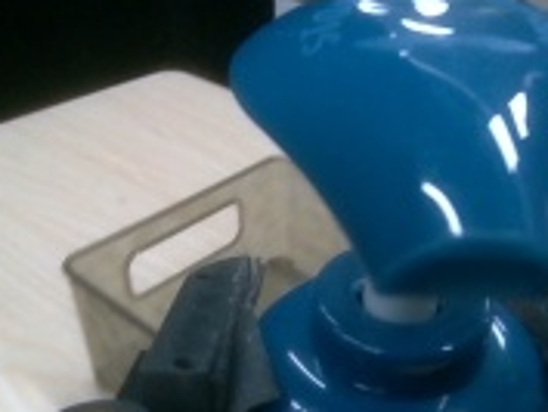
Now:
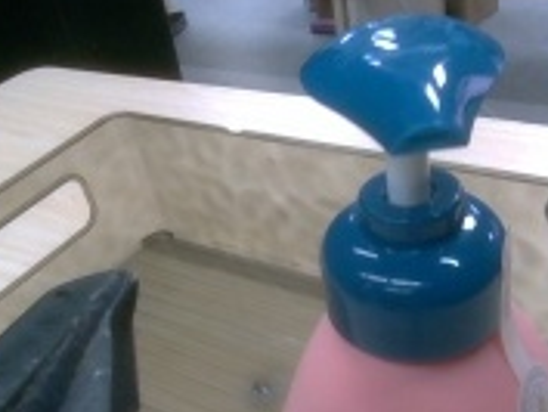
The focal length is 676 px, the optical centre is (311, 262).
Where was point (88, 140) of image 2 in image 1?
[255, 174]
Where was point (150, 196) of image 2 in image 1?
[283, 226]
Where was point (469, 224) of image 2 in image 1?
moved
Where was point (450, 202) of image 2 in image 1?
moved
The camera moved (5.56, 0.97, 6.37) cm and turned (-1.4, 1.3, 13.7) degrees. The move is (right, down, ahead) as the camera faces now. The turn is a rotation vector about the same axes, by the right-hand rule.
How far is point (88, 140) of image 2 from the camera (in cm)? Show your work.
Match in image 1: (255, 174)
Lens distortion: small
Without the rotation = (255, 174) rotated by (1.4, -1.3, -13.7) degrees = (218, 175)
Shift in x = 218 - 88 = 130 px
Pixels from centre = 218 - 311 = -93 px
Depth = (focal length * move right - pixels from centre * move ahead) / shift = (676 * 5.56 - (-93) * 6.37) / 130 = (3758.56 - (-592.41)) / 130 = 4350.97 / 130 = 33.5 cm
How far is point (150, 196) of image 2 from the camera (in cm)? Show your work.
Match in image 1: (283, 226)
Lens distortion: small
Without the rotation = (283, 226) rotated by (1.4, -1.3, -13.7) degrees = (258, 219)
Shift in x = 258 - 150 = 108 px
Pixels from centre = 258 - 311 = -53 px
Depth = (focal length * move right - pixels from centre * move ahead) / shift = (676 * 5.56 - (-53) * 6.37) / 108 = (3758.56 - (-337.61)) / 108 = 4096.17 / 108 = 37.9 cm
